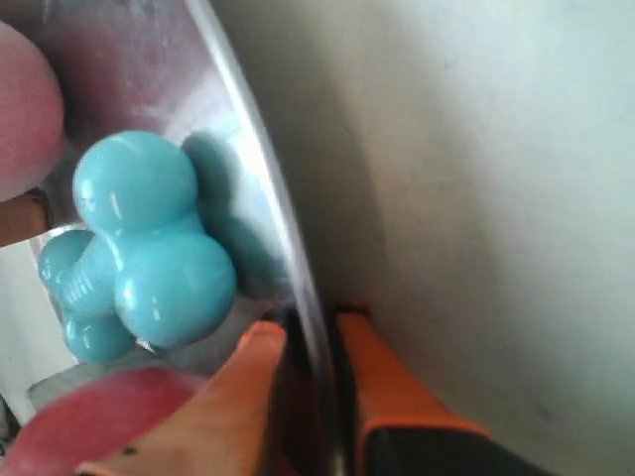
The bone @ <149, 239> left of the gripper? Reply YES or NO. YES
